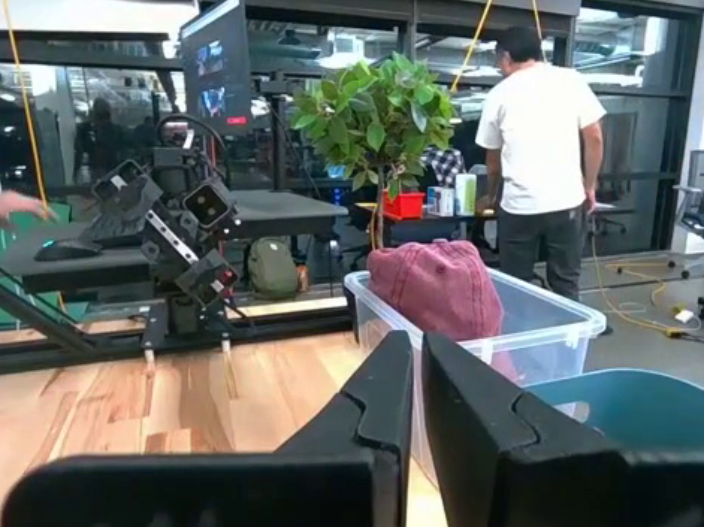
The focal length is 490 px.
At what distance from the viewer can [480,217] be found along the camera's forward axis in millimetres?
2652

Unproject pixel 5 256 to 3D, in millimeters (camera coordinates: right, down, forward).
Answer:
(-728, -16, 1042)

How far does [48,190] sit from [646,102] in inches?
210.43

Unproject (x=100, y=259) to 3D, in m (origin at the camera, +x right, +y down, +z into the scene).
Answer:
(-0.557, -0.010, 1.096)

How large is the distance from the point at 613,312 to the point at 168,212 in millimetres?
3606

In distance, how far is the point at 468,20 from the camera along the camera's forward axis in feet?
12.808

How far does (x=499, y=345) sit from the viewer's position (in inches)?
14.90

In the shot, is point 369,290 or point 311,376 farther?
point 311,376

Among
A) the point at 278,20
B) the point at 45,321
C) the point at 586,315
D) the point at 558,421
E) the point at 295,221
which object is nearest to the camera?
the point at 558,421

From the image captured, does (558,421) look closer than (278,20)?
Yes

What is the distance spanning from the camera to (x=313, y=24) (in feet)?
12.227

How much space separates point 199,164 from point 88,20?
11.988 feet

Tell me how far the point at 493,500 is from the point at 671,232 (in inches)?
232.18

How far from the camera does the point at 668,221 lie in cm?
488.8

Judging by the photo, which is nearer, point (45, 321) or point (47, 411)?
point (47, 411)

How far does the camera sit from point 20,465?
0.476m

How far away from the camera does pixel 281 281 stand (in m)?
3.627

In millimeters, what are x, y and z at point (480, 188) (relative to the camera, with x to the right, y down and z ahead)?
(758, -439, 2808)

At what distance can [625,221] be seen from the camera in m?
4.868

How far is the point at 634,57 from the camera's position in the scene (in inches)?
176.83

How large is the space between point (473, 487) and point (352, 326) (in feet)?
2.531

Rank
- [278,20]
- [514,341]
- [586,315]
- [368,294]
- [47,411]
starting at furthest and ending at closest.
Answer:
[278,20], [47,411], [368,294], [586,315], [514,341]

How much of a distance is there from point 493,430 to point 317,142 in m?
0.639
